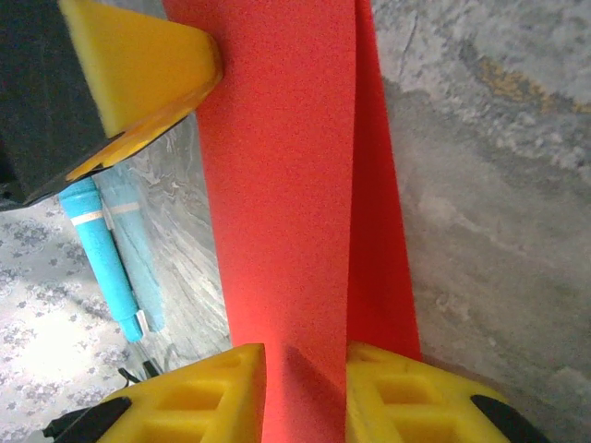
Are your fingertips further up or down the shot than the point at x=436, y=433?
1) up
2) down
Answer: 1)
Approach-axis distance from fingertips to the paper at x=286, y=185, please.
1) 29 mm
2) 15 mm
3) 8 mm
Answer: 1)
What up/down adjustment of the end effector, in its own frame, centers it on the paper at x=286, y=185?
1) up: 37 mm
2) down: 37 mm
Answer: 1)
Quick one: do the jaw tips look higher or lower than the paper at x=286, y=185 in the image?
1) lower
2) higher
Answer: 1)
